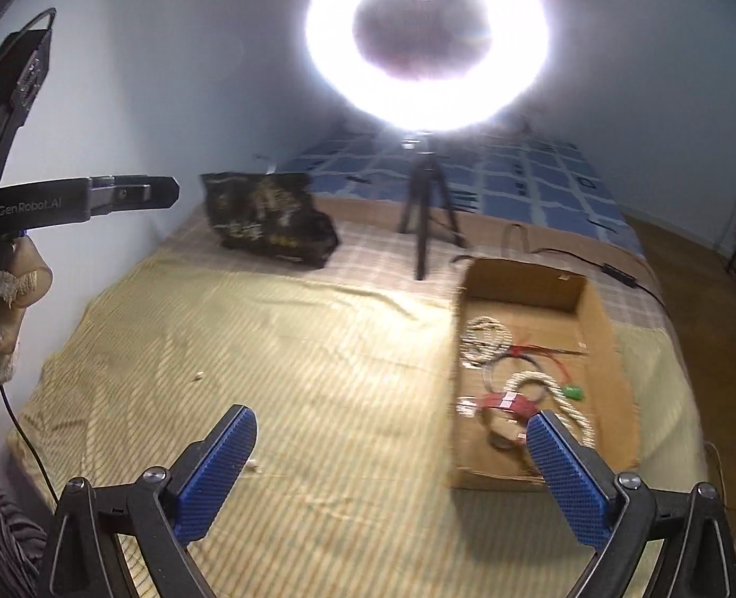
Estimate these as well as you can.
From the lens, the cardboard box at (604,326) is about 29.8 cm away.
The distance from the camera to point (364,201) is 65.4 cm.
The offset in depth of point (562,118) relative to point (418,79) is 86.6 cm.
